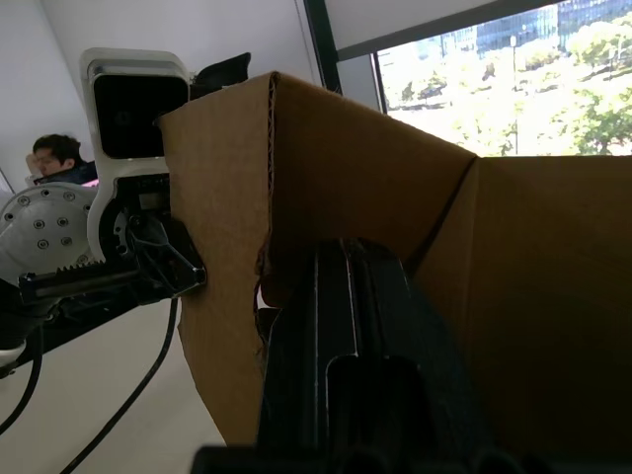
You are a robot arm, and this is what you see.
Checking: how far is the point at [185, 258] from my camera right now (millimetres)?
Approximately 138 mm
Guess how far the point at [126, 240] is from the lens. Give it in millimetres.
Approximately 183 mm
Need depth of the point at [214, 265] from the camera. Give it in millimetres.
Approximately 118 mm
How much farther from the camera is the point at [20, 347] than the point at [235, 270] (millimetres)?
Approximately 165 mm
